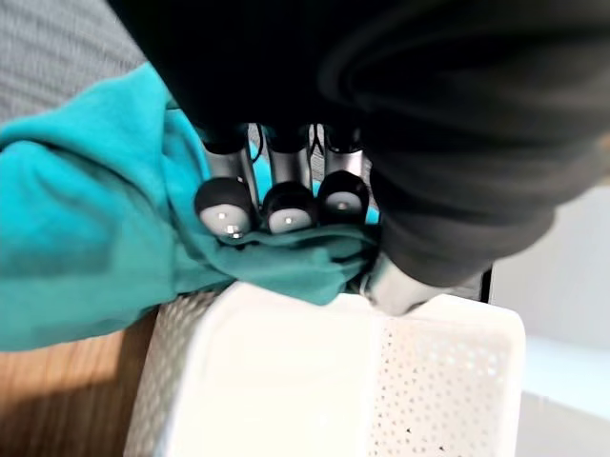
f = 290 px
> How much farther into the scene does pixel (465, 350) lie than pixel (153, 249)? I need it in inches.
6.3
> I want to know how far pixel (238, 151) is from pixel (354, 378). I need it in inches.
12.4
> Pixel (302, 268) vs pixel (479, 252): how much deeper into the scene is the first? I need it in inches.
1.6
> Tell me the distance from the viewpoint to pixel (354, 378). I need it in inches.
13.3
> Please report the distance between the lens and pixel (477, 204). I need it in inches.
2.6
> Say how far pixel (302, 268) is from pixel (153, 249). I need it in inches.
2.7
